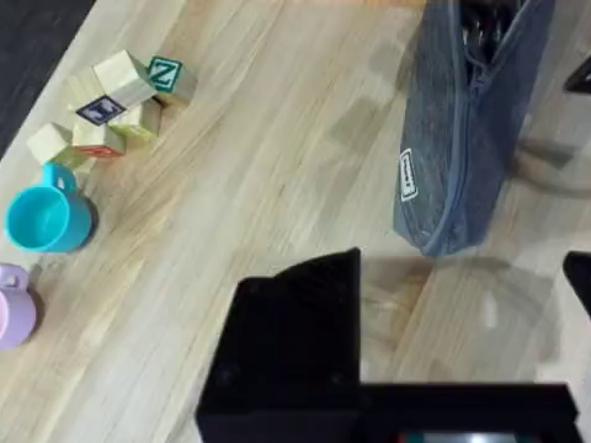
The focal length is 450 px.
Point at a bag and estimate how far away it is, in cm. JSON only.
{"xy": [457, 135], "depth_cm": 29.1}
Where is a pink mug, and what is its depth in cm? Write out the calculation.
Position in the image: (1, 307)
Opposite edges: (3, 263), (3, 348)
Size in the image = 348 - 263 = 85 px
Actual size: about 6.8 cm
Distance = focal length * actual size / size in the image = 450 * 6.8 / 85 = 36.0 cm
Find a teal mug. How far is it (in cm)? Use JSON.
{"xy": [47, 220], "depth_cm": 39.4}
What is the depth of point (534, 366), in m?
0.349
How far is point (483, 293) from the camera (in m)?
0.362
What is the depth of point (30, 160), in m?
0.416
